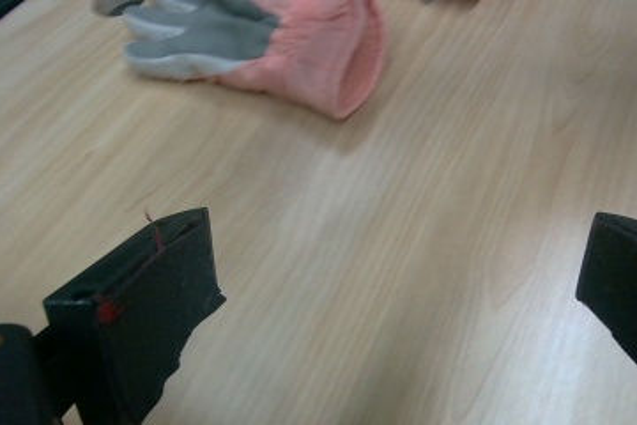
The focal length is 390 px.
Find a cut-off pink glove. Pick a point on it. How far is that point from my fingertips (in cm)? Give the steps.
Where the fingertips would meet: pixel (393, 238), depth ~ 11.4 cm
Cut-off pink glove: pixel (314, 48), depth ~ 23.5 cm
Forward = object depth - fingertip depth = 23.5 - 11.4 = 12.1 cm
Right of the fingertips ~ -3.8 cm
Down from the fingertips ~ -10.8 cm
Straight-line distance = sqrt(forward**2 + right**2 + down**2) = sqrt(12.1**2 + (-3.8)**2 + (-10.8)**2) = 16.7 cm
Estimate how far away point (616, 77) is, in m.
0.27
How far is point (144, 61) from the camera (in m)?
0.28
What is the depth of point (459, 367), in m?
0.19
